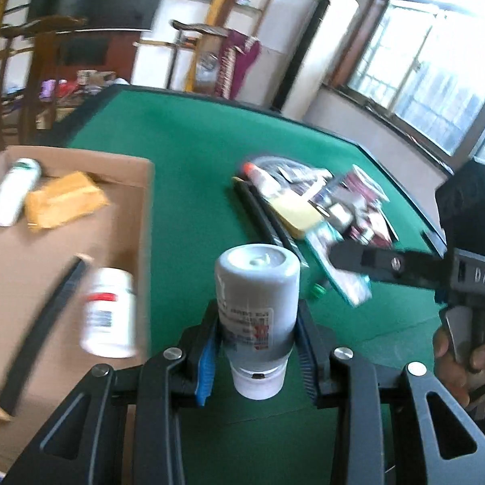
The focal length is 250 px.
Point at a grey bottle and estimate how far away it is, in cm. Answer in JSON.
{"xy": [257, 293], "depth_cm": 8.7}
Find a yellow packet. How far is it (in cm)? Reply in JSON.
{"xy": [64, 204], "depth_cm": 18.1}
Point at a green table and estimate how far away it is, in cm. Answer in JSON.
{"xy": [199, 152], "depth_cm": 38.1}
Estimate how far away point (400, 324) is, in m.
0.262
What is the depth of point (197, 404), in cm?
6.5
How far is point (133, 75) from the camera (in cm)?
158.4
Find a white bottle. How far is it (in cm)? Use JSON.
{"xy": [110, 313], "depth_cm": 13.0}
